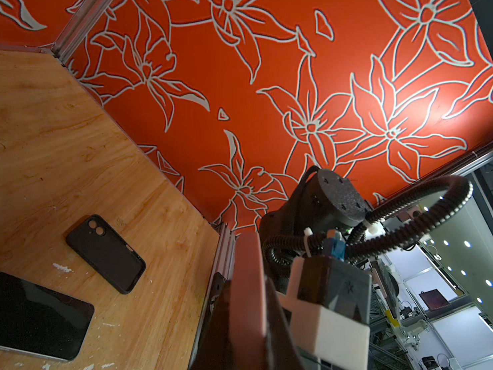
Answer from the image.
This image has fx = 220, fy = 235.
Physically, the black case is about 15.2 cm in length.
Between the spare handset and the black case, the nearer to the camera turns out to be the spare handset.
